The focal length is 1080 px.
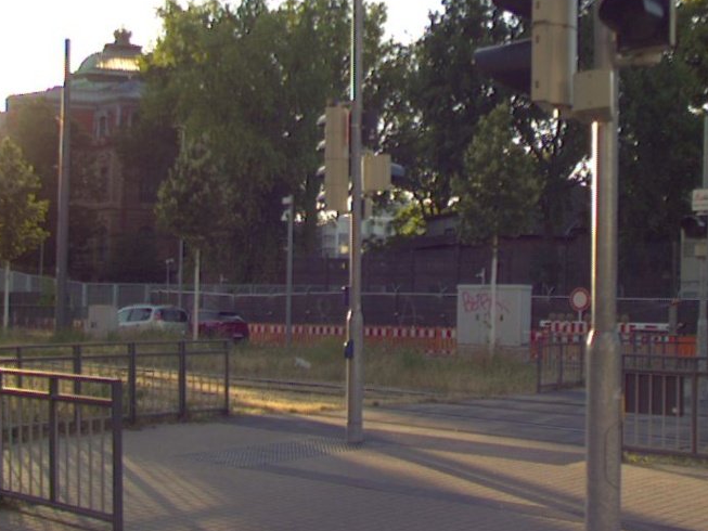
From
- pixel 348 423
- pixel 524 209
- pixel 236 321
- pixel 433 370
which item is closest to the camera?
pixel 348 423

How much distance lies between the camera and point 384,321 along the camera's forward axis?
4559 cm

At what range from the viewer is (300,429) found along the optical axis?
1208cm

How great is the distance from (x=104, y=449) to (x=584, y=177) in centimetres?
4242

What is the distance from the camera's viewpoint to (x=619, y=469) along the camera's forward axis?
9.37 metres

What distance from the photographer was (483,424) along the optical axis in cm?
1365

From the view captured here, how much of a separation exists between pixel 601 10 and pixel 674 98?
137 ft

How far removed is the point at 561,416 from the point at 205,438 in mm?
5848

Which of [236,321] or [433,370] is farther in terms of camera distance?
[236,321]

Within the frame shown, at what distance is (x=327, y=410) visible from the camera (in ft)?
49.5

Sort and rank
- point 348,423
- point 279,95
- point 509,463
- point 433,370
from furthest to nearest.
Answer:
point 279,95 > point 433,370 > point 348,423 > point 509,463

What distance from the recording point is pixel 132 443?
35.3 ft

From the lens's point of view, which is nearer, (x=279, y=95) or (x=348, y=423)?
(x=348, y=423)

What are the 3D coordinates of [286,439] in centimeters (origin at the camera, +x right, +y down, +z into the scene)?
(-71, 177, 1128)

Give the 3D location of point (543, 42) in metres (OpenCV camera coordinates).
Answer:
(0.87, -1.00, 5.08)

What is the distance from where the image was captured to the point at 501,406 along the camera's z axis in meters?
16.6

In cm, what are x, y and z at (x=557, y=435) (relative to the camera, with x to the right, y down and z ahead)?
(231, 189, 1247)

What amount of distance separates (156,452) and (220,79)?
5543cm

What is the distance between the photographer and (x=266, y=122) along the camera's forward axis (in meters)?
66.7

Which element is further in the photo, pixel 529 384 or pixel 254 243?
pixel 254 243

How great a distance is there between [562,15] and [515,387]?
15345 millimetres

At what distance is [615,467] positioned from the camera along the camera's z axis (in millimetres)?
9600

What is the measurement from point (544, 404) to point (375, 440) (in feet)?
21.4
